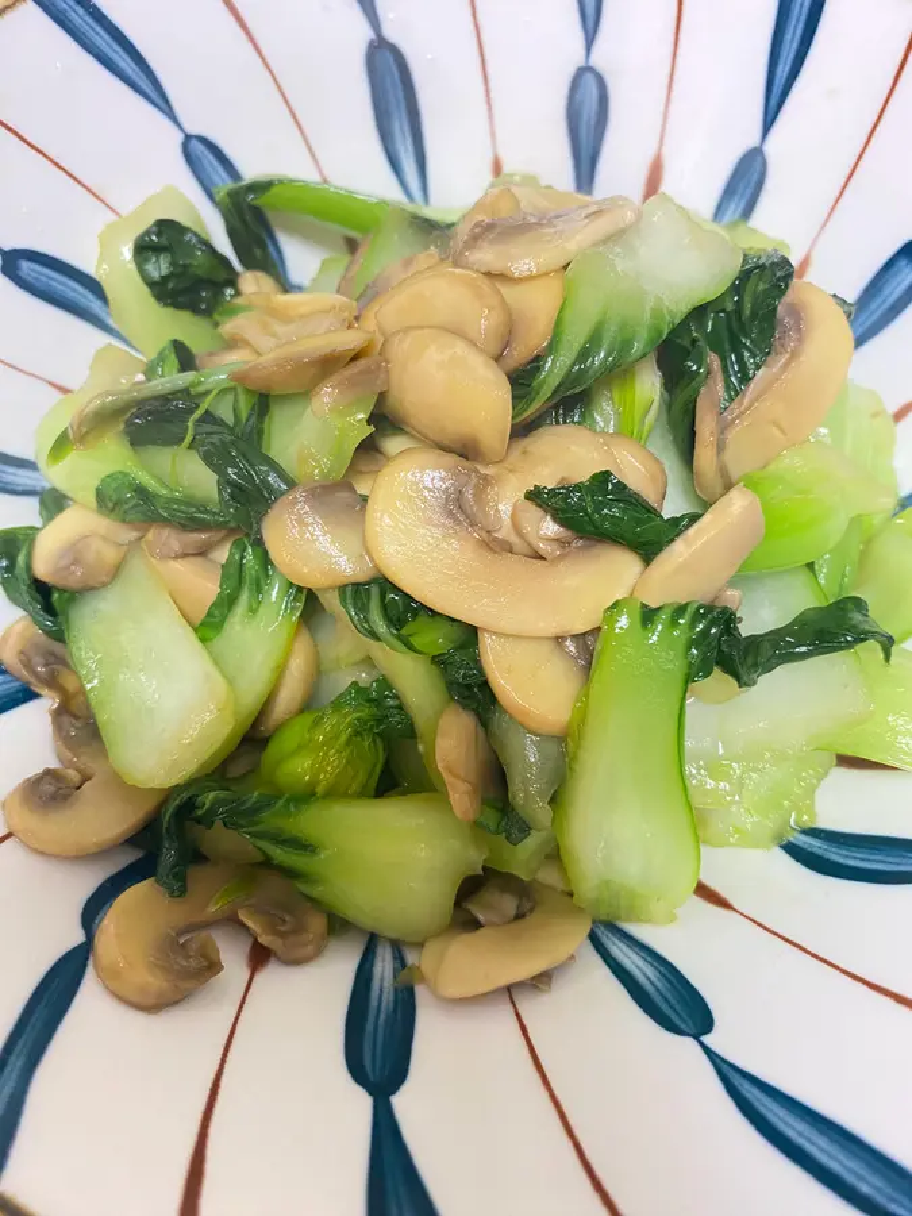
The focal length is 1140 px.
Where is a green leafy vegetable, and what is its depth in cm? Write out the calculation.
Location: (339, 850)
Opposite edges: (164, 818), (477, 872)
Apparent size = sqrt((477 - 164)^2 + (872 - 818)^2) = 318 px
Actual size: about 5.9 cm
Distance = focal length * actual size / apparent size = 1140 * 5.9 / 318 = 21.2 cm
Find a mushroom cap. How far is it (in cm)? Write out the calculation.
Location: (468, 560)
Opposite edges: (368, 500), (603, 611)
Apparent size = sqrt((603 - 368)^2 + (611 - 500)^2) = 260 px
Actual size: about 4.6 cm
Distance = focal length * actual size / apparent size = 1140 * 4.6 / 260 = 20.2 cm
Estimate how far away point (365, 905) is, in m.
0.212
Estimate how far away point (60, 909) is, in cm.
20.7
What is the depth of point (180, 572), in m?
0.221
